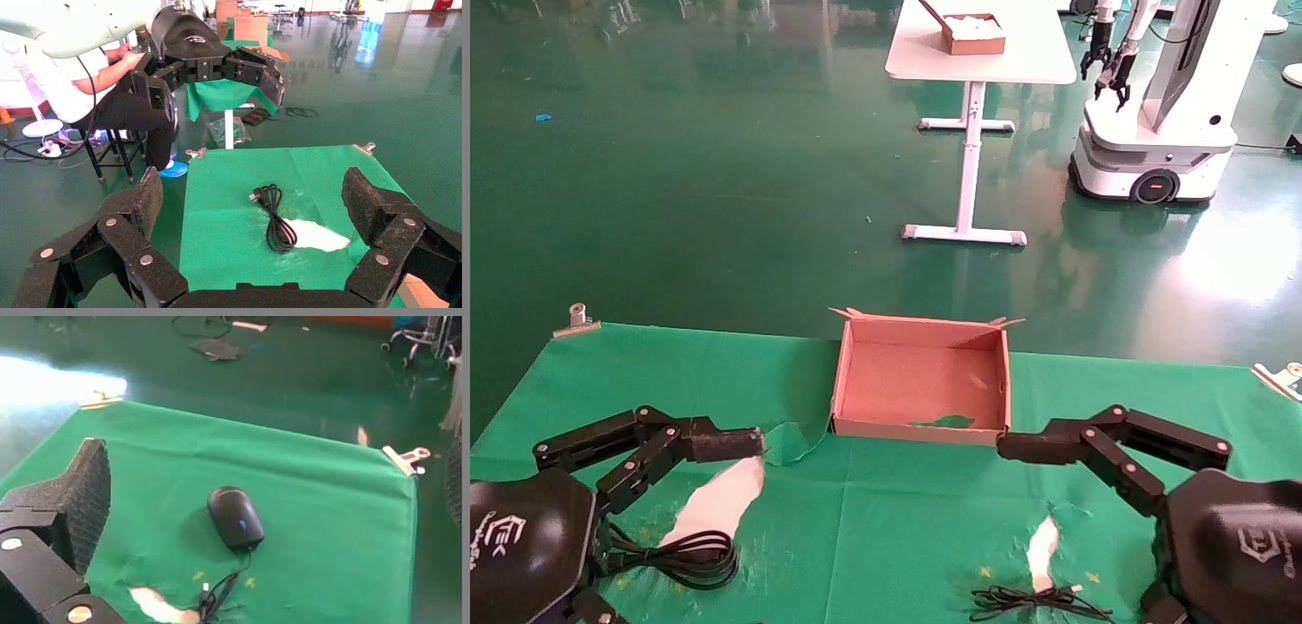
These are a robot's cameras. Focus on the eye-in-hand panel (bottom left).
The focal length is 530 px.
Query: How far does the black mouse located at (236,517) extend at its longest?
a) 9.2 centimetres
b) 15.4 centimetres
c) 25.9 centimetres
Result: a
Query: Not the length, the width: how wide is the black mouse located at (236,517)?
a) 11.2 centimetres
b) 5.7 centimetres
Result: b
